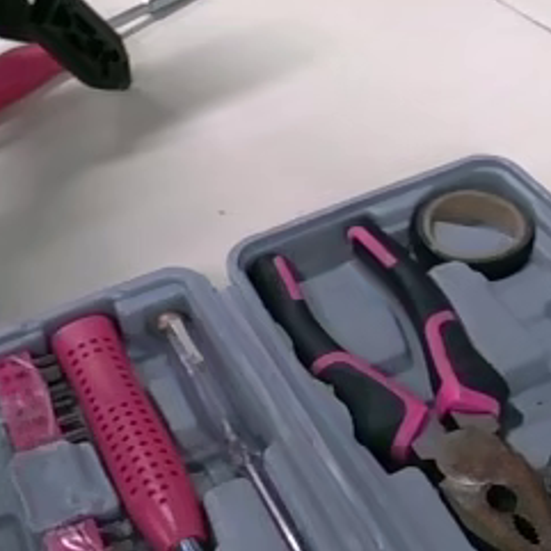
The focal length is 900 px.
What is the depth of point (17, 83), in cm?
45.5
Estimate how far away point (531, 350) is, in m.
0.289
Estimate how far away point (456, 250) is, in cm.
33.0
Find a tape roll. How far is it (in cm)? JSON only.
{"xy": [465, 209], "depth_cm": 34.3}
